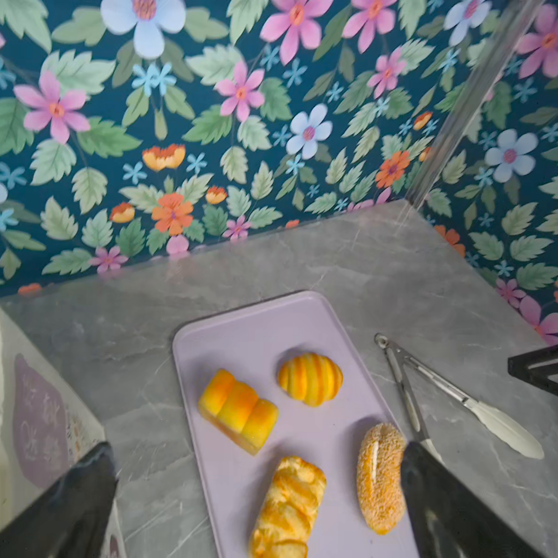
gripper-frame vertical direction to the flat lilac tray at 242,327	down
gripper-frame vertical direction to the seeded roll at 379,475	down
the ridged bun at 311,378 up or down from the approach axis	down
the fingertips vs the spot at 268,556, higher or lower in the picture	higher
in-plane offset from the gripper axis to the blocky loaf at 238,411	left by 2.9 cm, then down by 20.0 cm
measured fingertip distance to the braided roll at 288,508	29.8 cm
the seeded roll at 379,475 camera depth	36.1 cm
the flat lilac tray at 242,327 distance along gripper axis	35.9 cm
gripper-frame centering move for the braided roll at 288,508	right by 2.8 cm, then down by 26.6 cm
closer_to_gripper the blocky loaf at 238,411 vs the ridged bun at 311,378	the blocky loaf
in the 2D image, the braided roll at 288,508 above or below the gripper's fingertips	below
